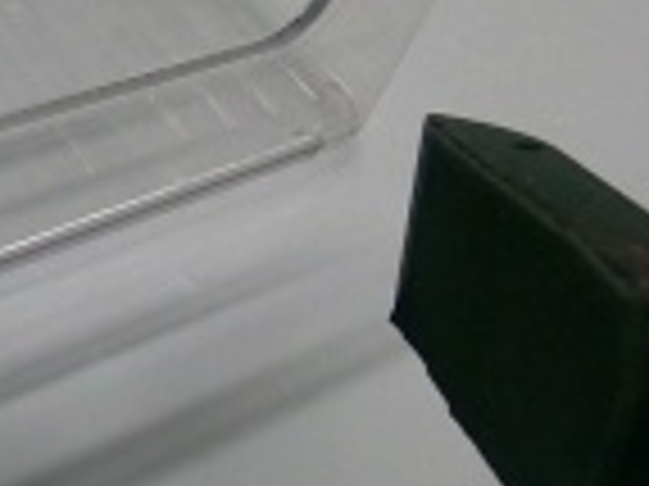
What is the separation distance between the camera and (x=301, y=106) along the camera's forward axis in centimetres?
20.5

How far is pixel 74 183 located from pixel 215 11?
6.1 cm

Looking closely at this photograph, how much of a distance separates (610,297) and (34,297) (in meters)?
0.10

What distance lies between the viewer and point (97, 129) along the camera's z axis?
183mm

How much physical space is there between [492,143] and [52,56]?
11.4 centimetres

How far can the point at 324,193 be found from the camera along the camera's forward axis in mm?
195

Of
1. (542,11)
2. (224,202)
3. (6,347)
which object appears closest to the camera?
(6,347)

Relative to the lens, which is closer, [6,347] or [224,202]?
[6,347]

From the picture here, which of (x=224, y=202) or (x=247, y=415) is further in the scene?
(x=224, y=202)

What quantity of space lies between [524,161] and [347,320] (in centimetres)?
8.2

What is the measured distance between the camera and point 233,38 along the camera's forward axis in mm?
211

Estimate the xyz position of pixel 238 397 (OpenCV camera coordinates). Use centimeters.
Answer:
(-1.4, 2.5, 16.2)

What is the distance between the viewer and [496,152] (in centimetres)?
10.2

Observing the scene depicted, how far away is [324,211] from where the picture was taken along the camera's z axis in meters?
0.19

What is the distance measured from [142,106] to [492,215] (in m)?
0.11

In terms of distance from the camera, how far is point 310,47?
165mm

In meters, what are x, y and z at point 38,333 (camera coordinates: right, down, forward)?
(-0.046, 0.015, 0.155)

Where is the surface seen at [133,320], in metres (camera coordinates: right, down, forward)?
(-0.032, 0.013, 0.163)

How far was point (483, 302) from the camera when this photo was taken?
0.325 ft

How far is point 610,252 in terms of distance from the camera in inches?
3.40

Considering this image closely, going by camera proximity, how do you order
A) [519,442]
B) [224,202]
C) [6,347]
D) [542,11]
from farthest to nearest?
[542,11], [224,202], [6,347], [519,442]

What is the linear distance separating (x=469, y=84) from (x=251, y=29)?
0.05 m
